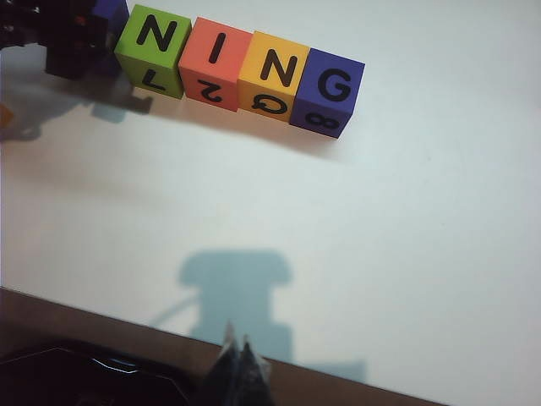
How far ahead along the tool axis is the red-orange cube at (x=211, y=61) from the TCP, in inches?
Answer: 10.9 inches.
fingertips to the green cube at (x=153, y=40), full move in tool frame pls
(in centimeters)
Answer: Left by 10.0 centimeters, then up by 2.7 centimeters, then forward by 28.5 centimeters.
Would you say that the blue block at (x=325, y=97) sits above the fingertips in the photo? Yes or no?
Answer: Yes.
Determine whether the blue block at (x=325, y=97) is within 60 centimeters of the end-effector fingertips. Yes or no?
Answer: Yes.
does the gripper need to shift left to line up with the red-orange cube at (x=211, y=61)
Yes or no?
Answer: Yes.
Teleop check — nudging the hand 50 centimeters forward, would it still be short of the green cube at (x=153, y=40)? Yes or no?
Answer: No.
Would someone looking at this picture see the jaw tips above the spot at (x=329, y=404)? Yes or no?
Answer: Yes.
